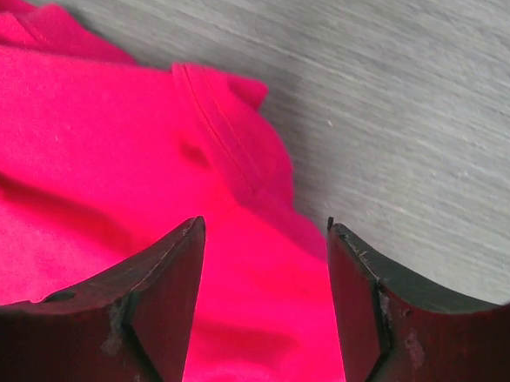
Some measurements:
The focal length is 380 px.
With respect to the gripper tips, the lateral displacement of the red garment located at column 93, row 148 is 3.2 inches left.
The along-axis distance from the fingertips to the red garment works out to 1.7 inches.
